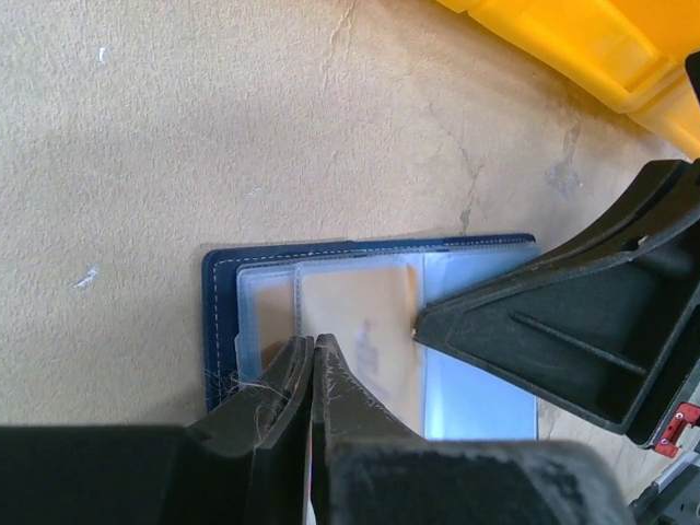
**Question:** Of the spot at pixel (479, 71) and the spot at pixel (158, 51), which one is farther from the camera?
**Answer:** the spot at pixel (479, 71)

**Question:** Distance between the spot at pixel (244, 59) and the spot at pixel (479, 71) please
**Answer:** 11.2 centimeters

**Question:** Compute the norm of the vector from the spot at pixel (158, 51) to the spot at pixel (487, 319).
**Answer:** 13.9 centimeters

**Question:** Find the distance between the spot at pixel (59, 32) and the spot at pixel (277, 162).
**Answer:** 6.7 centimeters

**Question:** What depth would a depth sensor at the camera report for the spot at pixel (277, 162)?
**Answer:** 15.3 centimeters

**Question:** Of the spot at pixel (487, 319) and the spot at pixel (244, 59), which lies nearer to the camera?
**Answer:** the spot at pixel (244, 59)

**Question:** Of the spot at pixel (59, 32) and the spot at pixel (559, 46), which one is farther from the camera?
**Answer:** the spot at pixel (559, 46)

